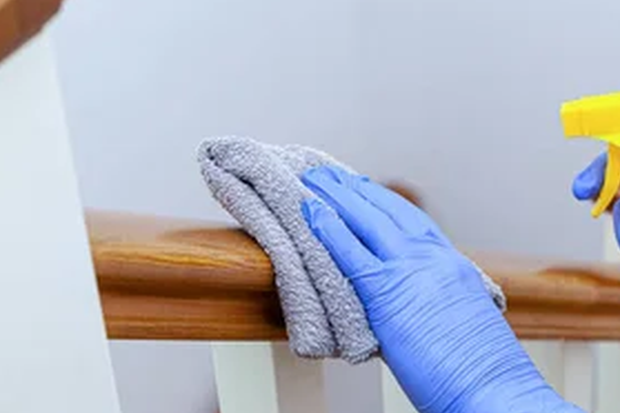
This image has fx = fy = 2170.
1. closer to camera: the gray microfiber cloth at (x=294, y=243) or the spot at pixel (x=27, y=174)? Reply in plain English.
Between the gray microfiber cloth at (x=294, y=243) and the spot at pixel (x=27, y=174), the one more in the foreground is the spot at pixel (x=27, y=174).
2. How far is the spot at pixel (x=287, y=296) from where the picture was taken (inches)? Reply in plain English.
Measured from the camera, the spot at pixel (x=287, y=296) is 38.6in away.
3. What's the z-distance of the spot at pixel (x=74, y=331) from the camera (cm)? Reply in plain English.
The spot at pixel (x=74, y=331) lies at roughly 87.0cm from the camera.
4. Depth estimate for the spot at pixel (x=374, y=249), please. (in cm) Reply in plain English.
The estimated depth of the spot at pixel (x=374, y=249) from the camera is 104.5cm.
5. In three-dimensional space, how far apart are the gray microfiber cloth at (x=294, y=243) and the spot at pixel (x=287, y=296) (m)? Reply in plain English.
As the crow flies, the gray microfiber cloth at (x=294, y=243) to the spot at pixel (x=287, y=296) is 0.026m.
